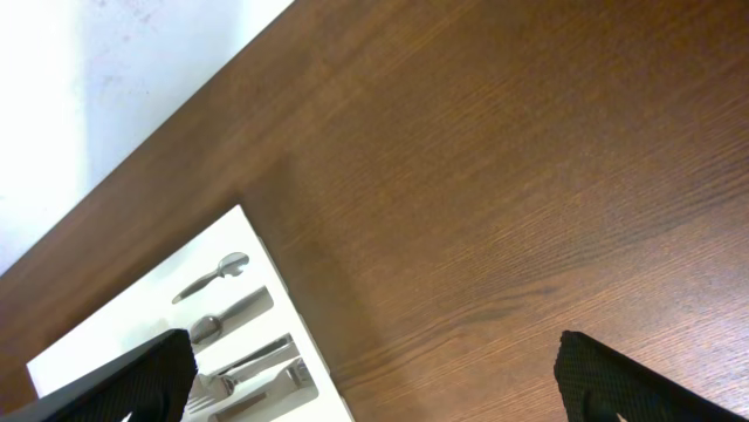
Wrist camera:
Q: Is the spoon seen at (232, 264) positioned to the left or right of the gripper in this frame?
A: Pretty sure it's left.
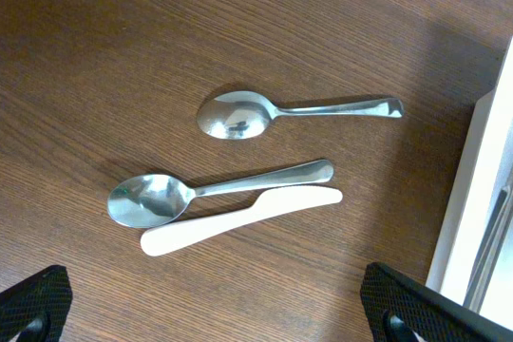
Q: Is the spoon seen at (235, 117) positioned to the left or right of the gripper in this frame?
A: Pretty sure it's right.
